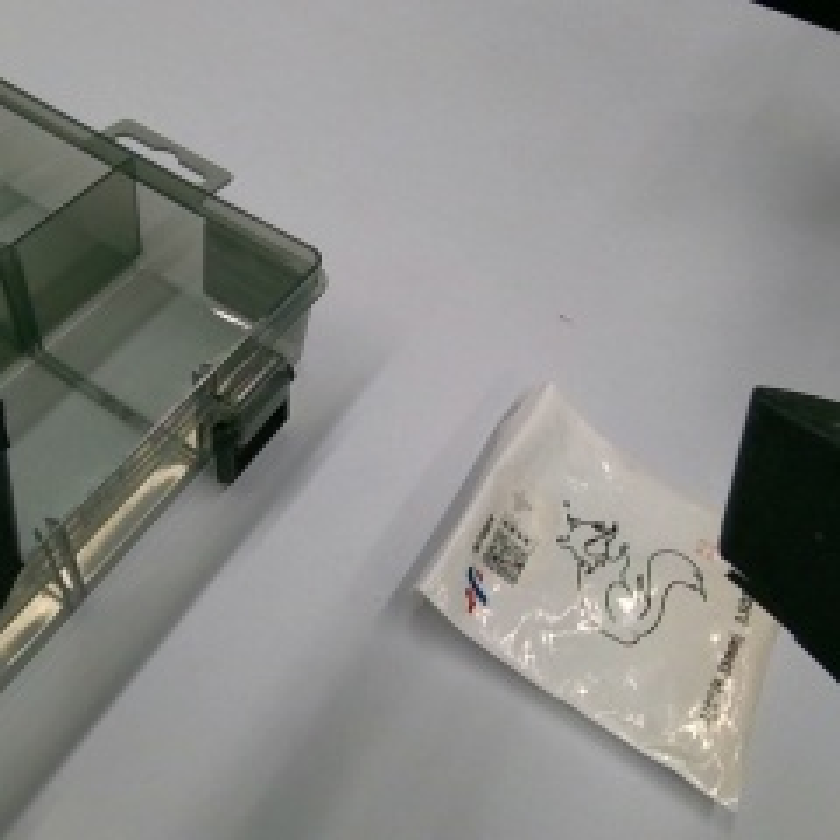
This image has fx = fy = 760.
> Would the packet located at (575, 575) make it through a 0.05 m-wide passage? Return a boolean.
False
> Tell me the distance between the camera and the packet located at (575, 575).
That's 0.200 m.
